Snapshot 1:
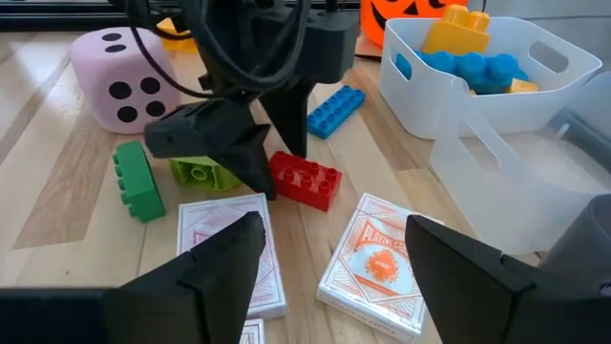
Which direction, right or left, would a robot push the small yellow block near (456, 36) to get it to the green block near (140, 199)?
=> left
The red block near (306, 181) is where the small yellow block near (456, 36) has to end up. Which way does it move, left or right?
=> left
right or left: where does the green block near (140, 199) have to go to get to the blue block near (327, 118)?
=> right
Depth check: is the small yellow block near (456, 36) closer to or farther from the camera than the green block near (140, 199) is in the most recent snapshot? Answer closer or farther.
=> farther
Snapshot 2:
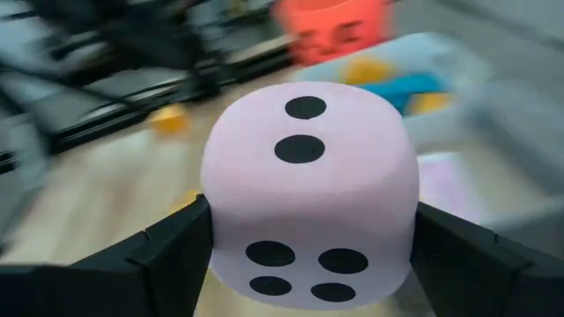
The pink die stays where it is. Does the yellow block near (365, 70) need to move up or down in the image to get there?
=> down
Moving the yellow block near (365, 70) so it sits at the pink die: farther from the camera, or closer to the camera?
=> closer
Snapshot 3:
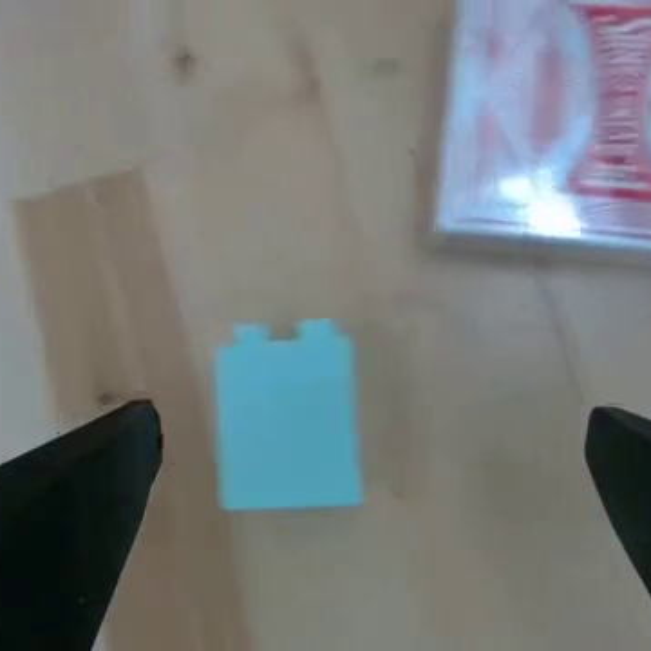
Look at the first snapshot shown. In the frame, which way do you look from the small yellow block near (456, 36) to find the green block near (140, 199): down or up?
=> down
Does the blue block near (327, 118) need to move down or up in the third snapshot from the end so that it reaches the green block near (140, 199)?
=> down
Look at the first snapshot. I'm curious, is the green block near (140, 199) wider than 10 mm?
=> yes
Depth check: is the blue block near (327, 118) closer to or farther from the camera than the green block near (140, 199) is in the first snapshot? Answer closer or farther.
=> farther
